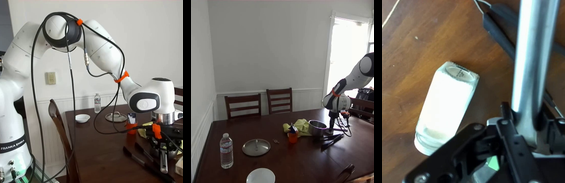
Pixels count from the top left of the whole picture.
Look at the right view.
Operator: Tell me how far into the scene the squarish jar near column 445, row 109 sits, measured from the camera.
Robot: 19.3 centimeters
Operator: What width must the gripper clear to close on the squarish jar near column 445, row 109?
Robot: 4.3 centimeters
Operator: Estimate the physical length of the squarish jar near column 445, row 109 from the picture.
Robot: 11.1 centimeters
